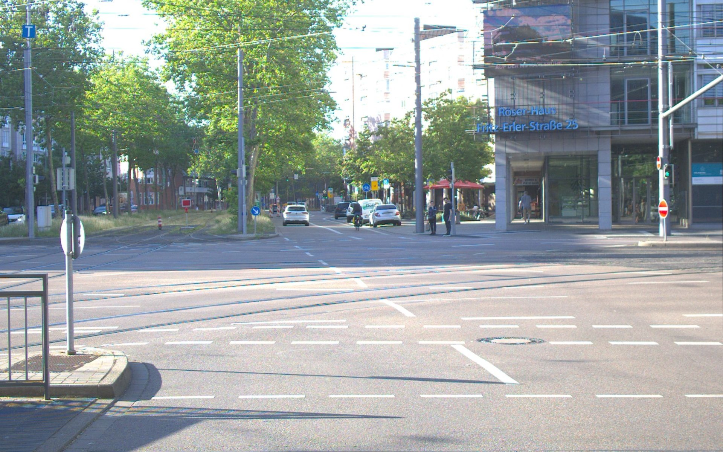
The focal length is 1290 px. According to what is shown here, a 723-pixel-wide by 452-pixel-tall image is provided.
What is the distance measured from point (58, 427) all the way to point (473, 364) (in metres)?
4.73

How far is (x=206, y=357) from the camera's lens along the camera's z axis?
13042mm

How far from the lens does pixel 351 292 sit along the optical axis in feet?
74.5

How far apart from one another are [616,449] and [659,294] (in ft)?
43.3

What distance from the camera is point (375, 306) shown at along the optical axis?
19.5 m

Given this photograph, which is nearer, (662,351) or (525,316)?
(662,351)

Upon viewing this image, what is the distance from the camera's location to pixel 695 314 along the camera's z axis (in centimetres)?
1759

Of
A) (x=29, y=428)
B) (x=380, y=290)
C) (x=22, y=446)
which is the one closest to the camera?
(x=22, y=446)

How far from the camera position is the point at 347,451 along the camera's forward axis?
26.8 feet

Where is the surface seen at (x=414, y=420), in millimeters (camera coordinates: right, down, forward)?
(396, 1424, 9291)

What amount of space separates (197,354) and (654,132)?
170 feet

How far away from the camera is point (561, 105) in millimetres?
63659

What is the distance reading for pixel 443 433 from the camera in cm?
867

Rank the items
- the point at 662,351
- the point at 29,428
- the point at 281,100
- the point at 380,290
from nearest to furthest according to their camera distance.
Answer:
the point at 29,428 → the point at 662,351 → the point at 380,290 → the point at 281,100

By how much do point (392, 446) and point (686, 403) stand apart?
2955 mm

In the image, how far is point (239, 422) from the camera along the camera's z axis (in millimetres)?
9135

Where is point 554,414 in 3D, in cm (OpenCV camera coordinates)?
(142, 140, 939)

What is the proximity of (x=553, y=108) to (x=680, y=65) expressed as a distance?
6.90 meters

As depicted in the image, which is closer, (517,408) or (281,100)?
(517,408)

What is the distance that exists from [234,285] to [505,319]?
910 centimetres

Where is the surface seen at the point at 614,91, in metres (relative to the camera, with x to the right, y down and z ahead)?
(12.38, -6.25, 62.60)

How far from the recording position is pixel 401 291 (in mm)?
22399

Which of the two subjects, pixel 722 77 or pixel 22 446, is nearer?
pixel 22 446
